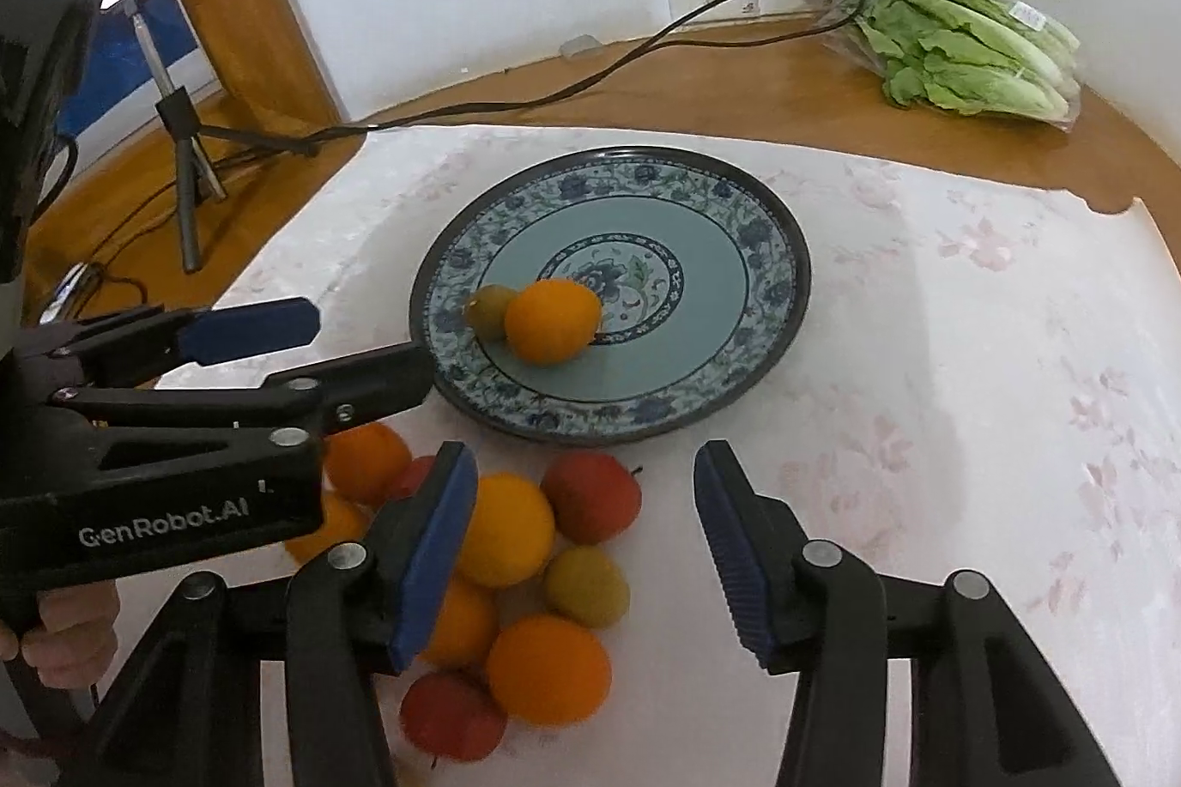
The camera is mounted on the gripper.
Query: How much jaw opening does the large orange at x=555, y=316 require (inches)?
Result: roughly 1.4 inches
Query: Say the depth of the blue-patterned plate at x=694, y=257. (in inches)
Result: It's about 9.3 inches away.
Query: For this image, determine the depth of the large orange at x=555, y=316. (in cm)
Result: That's 19.4 centimeters.
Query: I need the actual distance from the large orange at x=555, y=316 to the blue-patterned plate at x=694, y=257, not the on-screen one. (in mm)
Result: Estimated: 78 millimeters.
